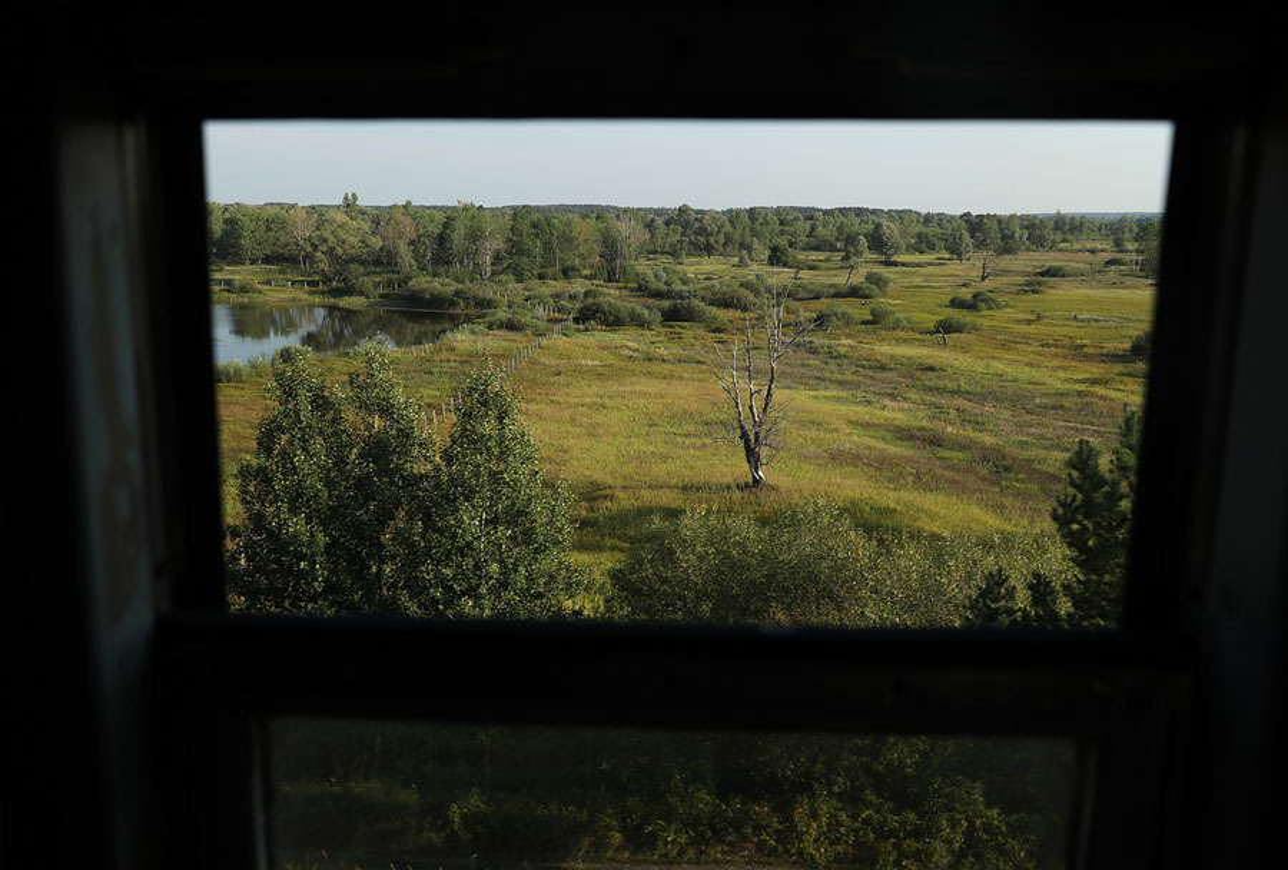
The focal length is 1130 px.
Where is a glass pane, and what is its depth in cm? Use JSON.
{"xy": [657, 387], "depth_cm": 93.0}
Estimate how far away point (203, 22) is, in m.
0.23
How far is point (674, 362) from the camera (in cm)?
92.7
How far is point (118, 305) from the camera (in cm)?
23.4
